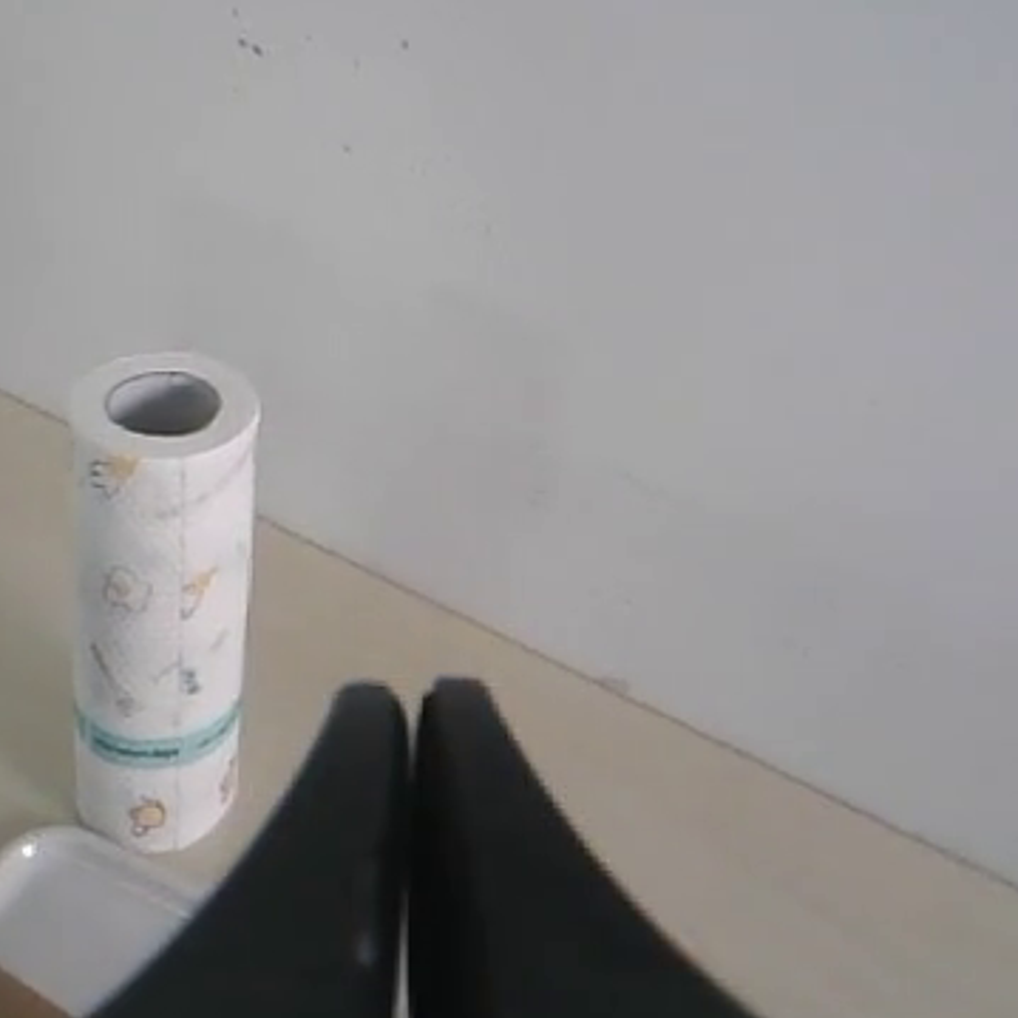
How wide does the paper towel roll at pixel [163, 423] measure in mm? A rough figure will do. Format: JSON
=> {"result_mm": 74}
